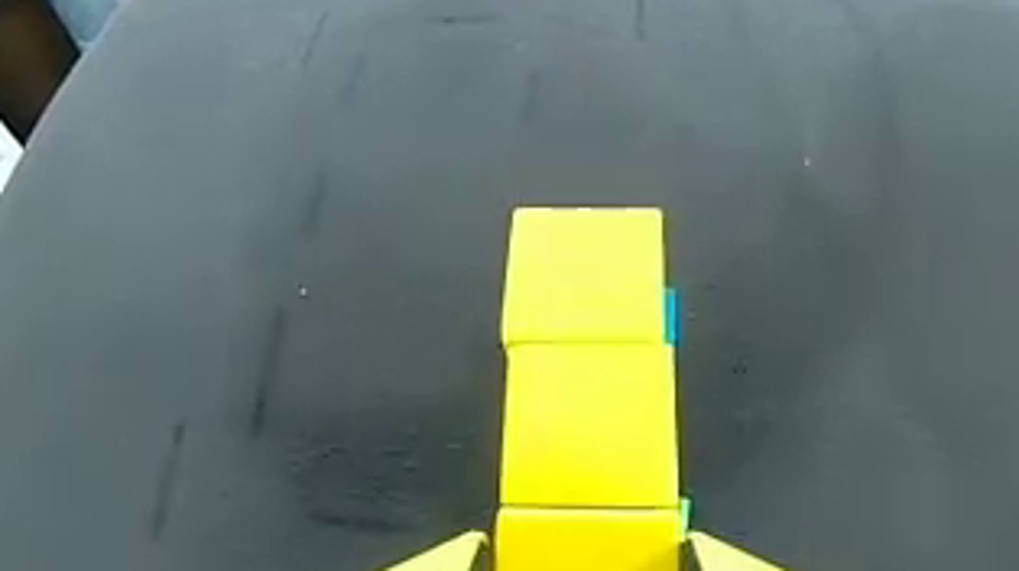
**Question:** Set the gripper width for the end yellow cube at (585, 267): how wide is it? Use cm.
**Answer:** 3.0 centimetres

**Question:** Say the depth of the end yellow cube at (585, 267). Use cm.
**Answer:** 13.2 centimetres

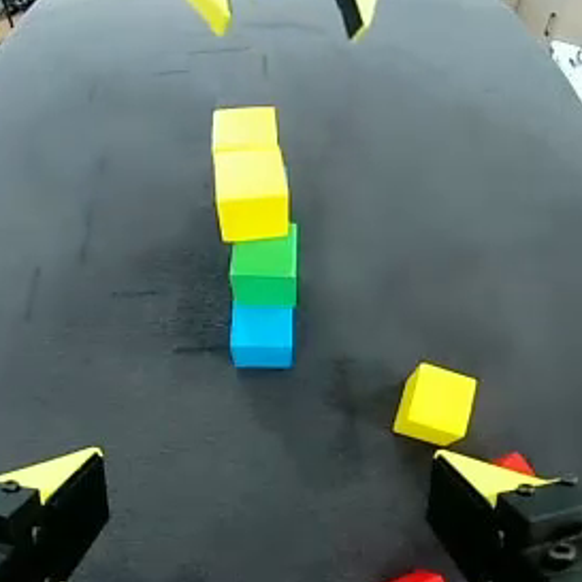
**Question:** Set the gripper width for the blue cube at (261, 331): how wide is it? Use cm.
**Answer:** 3.0 centimetres

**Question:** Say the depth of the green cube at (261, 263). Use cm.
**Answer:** 20.3 centimetres

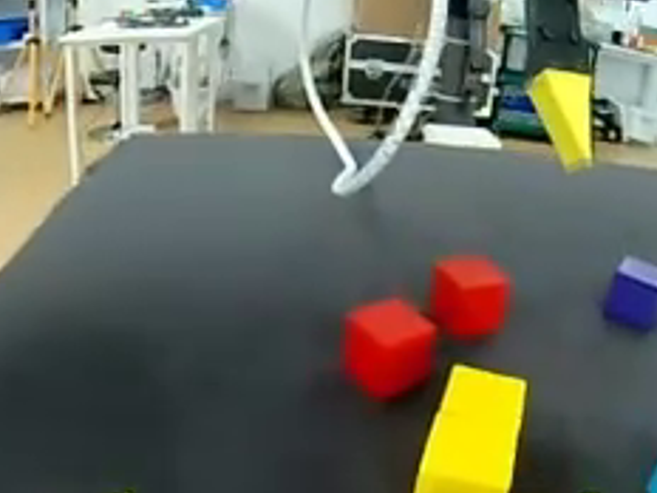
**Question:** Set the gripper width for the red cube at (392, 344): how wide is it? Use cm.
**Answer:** 3.7 centimetres

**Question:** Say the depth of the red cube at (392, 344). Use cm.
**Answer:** 25.1 centimetres

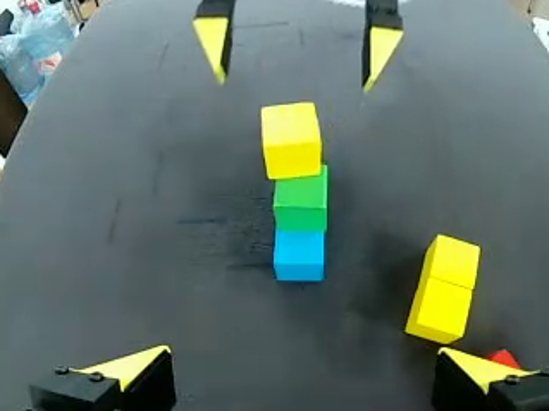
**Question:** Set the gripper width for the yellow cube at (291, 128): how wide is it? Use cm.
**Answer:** 2.9 centimetres

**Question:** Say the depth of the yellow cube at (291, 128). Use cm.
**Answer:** 18.9 centimetres

